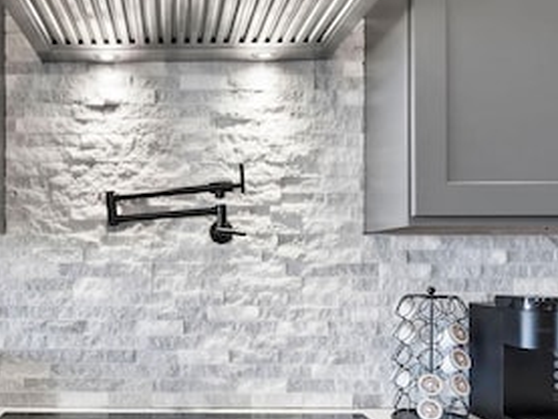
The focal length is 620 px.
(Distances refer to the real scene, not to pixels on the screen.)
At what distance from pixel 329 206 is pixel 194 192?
1.25ft

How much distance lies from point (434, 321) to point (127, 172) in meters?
0.92

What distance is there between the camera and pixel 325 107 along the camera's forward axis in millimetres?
1779

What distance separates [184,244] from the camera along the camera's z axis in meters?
1.69

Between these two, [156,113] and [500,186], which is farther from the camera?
[156,113]

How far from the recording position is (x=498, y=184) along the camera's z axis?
1.43 meters

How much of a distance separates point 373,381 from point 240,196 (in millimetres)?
629

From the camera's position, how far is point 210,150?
1712 millimetres

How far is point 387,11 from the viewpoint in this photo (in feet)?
5.08

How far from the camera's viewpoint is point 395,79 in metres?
1.52

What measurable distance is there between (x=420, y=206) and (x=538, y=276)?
24.5 inches

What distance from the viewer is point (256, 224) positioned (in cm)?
173

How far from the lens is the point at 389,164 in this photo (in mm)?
1547

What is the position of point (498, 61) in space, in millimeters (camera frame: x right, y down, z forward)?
(453, -308, 1456)

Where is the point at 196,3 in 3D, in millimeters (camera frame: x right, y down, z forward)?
(-186, -443, 1370)

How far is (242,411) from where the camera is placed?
64.8 inches

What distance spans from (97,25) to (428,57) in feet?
2.43

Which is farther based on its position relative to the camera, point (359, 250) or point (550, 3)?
point (359, 250)

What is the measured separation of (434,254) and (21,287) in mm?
1145

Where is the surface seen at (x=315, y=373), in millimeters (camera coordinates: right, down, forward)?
(94, 456, 1707)

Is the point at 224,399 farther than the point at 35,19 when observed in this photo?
Yes
